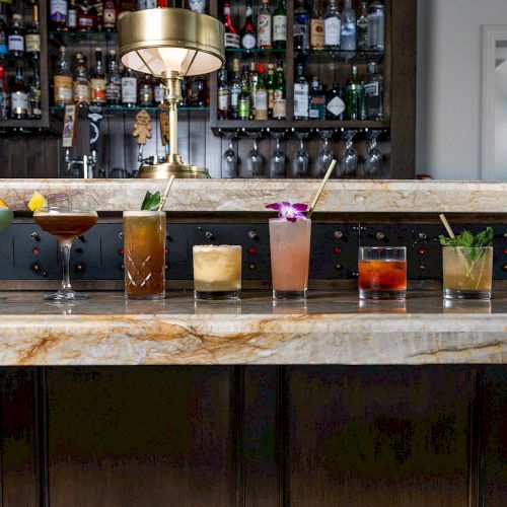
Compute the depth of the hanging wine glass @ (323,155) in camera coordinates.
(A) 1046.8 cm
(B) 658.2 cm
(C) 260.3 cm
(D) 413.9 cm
(D)

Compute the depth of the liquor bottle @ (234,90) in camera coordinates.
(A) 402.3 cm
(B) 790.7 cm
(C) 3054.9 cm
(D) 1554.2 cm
(A)

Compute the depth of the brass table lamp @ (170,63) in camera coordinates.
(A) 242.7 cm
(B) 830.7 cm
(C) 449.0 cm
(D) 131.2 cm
(A)

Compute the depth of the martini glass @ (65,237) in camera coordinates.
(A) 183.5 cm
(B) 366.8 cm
(A)

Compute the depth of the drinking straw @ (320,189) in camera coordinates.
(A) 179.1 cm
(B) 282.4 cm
(A)

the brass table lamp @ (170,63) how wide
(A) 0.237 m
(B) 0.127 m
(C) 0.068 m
(A)

